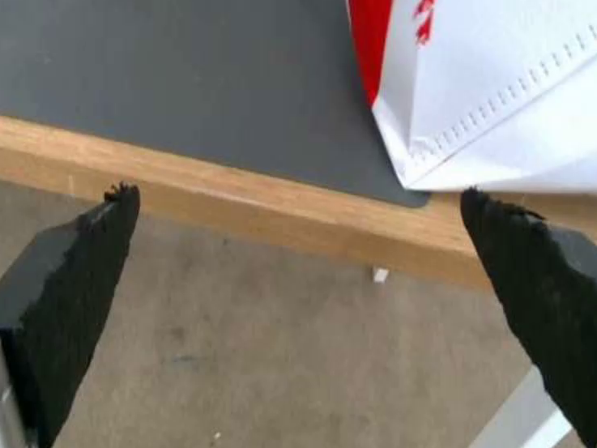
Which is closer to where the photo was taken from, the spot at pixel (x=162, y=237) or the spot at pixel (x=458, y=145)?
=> The spot at pixel (x=458, y=145).
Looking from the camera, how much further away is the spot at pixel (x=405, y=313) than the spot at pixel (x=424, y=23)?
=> Around 1.021 m deeper.
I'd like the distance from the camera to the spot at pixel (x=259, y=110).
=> 0.266 m.
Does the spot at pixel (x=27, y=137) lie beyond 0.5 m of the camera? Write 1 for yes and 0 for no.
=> 0
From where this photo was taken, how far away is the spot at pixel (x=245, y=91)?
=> About 0.274 m.
